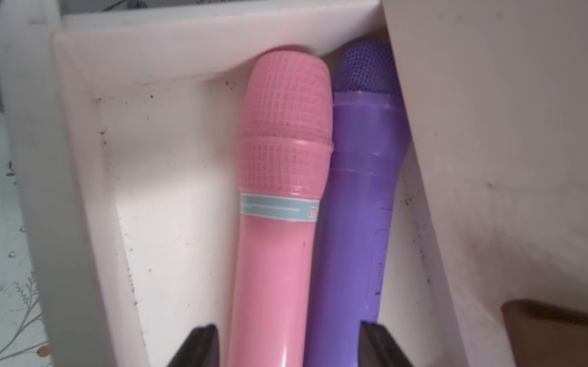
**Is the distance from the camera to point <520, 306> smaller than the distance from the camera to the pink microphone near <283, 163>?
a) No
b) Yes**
b)

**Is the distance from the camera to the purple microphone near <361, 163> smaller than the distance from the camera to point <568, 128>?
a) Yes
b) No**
b)

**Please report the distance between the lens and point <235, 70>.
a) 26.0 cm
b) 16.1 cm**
b)

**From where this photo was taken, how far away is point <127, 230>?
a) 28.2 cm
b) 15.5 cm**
b)

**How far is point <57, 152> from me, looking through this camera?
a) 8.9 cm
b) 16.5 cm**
a)

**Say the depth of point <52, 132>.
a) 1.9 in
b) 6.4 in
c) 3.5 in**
c)

